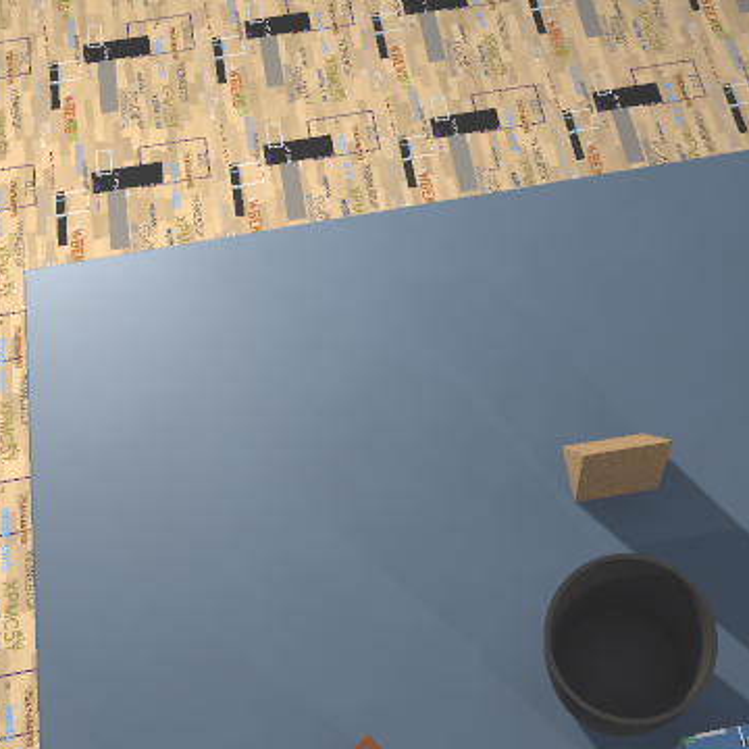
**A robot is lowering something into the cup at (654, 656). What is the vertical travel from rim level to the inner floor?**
76 millimeters

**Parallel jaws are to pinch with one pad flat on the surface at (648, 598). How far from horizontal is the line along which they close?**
8 deg

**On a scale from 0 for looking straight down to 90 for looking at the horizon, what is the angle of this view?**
28 deg

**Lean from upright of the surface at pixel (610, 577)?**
5 deg

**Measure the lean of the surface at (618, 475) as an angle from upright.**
0 deg

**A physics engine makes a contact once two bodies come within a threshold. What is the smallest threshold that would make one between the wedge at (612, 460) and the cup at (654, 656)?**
67 millimeters

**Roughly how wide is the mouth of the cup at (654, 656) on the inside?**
91 millimeters

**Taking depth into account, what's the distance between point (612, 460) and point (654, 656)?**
123 millimeters

